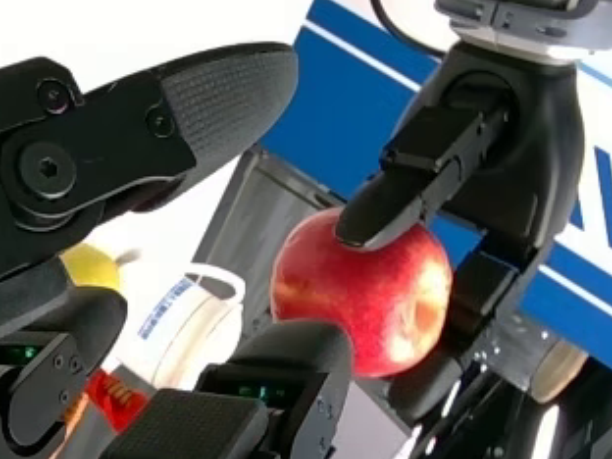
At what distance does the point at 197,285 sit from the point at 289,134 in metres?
0.841

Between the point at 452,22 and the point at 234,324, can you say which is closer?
the point at 452,22

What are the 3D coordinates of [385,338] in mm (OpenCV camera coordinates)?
(33, 46, 328)

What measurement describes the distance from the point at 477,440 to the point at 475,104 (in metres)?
5.459

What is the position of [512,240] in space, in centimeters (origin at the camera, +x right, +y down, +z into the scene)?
(9.5, 0.6, 37.9)

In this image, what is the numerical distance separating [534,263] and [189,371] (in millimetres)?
320

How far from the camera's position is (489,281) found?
1.259 ft

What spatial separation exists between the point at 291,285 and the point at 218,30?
282 millimetres

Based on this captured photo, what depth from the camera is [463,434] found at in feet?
18.411

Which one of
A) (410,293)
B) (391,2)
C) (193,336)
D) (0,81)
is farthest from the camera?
(391,2)

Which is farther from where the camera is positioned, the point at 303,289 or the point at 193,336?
the point at 193,336

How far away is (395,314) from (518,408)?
5357mm

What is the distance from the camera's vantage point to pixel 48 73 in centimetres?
8.0

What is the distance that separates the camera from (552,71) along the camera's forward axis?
0.353 meters

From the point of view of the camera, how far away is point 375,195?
33.6 cm

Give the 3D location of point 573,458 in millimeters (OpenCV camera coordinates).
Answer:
(1539, 1326, 4574)

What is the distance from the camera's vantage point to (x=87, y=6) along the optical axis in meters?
0.378

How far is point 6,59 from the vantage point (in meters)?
0.337

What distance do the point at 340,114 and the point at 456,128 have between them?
1037mm

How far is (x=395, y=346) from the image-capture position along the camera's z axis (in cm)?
33.0

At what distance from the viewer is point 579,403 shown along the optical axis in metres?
4.968

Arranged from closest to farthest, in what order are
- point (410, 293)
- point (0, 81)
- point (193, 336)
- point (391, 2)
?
point (0, 81)
point (410, 293)
point (193, 336)
point (391, 2)
